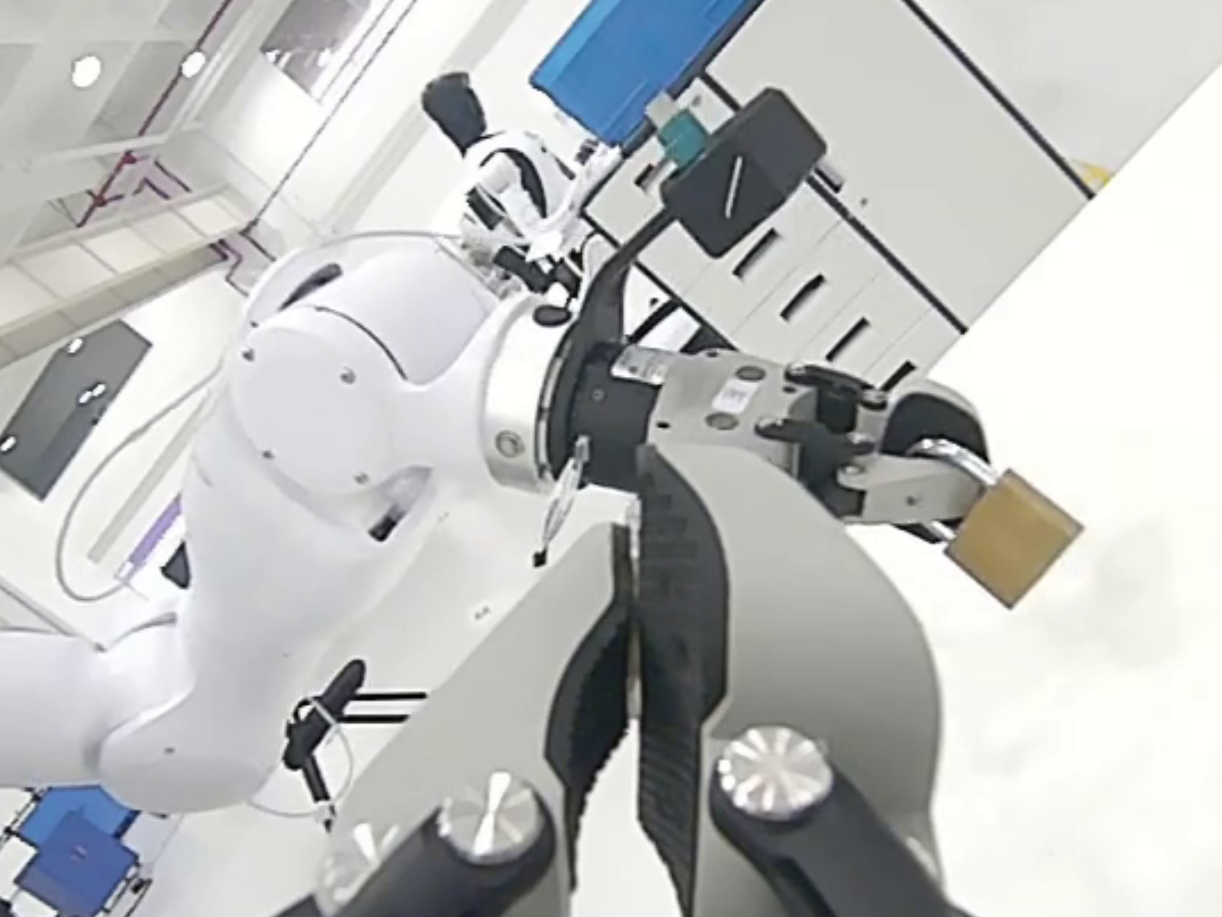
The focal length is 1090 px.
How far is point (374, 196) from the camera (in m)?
6.102
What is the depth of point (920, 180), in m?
2.133
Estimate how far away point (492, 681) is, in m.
0.105
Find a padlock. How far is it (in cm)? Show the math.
Pixel: (1018, 540)
Edge pixels: (973, 580), (1046, 496)
Size in pixels = √((1046 − 973)² + (580 − 496)²) = 111 px
Actual size ≈ 3.8 cm
Depth = focal length × actual size ÷ size in pixels = 1090 × 3.8 ÷ 111 = 37.3 cm
